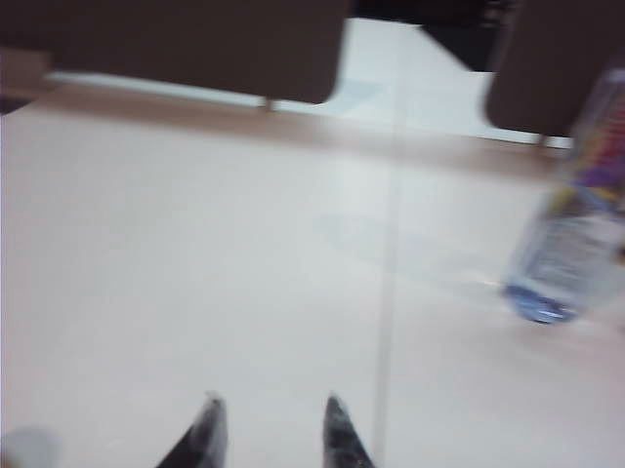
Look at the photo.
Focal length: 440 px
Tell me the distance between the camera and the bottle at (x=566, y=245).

around 326 millimeters

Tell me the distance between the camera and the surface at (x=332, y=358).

around 319 millimeters

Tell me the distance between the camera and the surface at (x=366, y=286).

around 383 millimeters

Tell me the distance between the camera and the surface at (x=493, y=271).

around 412 millimeters

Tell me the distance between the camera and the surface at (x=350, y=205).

around 484 millimeters

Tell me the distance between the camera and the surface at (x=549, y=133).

around 621 millimeters

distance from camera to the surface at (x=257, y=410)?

around 283 millimeters

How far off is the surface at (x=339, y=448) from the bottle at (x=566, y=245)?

around 304 millimeters

